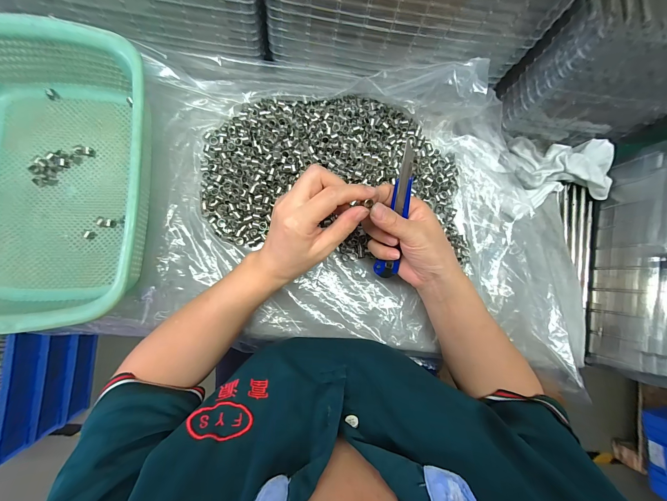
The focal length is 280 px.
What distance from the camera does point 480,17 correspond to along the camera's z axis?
10.61 inches

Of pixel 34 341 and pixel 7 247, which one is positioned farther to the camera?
pixel 34 341

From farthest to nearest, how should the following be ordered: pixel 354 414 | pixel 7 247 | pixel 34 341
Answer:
pixel 34 341
pixel 7 247
pixel 354 414

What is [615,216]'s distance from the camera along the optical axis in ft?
1.232

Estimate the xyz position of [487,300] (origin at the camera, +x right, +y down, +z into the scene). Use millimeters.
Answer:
(205, 66, 374)

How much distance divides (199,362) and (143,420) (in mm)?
64

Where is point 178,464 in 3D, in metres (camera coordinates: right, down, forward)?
(-0.103, 0.142, 0.187)

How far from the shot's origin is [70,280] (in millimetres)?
325

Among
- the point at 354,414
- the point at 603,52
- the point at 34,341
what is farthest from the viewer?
the point at 34,341

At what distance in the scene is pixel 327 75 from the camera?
35.4 centimetres

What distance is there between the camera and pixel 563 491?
0.599 feet

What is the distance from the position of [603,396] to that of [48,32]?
172.8cm

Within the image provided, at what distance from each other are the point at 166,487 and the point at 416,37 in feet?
1.416

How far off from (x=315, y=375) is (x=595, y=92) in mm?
425

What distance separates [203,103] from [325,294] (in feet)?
0.963

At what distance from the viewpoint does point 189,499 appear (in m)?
0.172

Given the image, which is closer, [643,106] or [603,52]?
[603,52]

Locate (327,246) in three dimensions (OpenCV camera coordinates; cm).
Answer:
(-0.6, -0.4, 25.5)

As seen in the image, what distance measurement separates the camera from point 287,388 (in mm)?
253

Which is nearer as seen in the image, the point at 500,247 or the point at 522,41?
the point at 522,41

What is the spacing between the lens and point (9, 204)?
0.322 m

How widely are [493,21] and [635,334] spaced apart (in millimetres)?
377

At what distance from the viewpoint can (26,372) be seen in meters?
0.755
